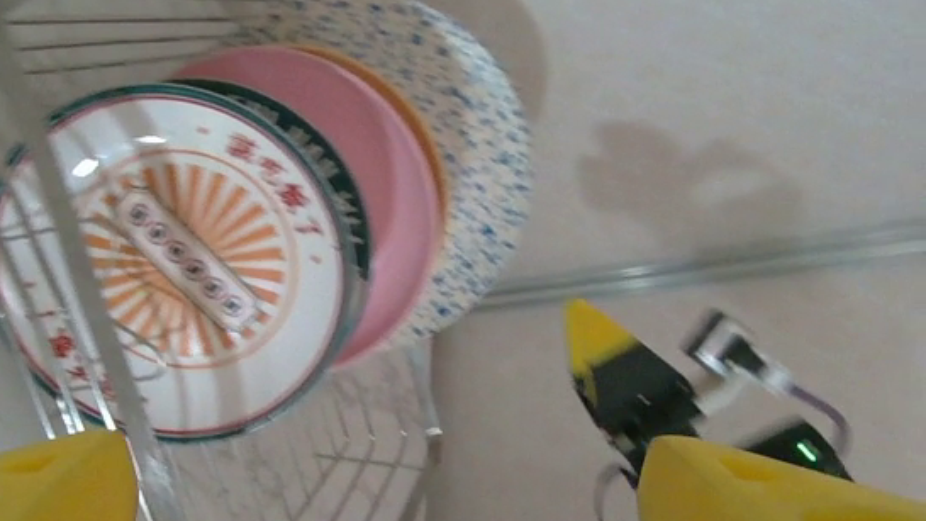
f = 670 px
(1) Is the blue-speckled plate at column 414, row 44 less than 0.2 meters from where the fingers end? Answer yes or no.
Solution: No
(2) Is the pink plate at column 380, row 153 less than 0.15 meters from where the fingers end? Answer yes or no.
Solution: No
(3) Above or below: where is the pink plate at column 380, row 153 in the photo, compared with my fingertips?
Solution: Above
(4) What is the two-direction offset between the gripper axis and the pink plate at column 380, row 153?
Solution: Left: 0.006 meters; down: 0.059 meters
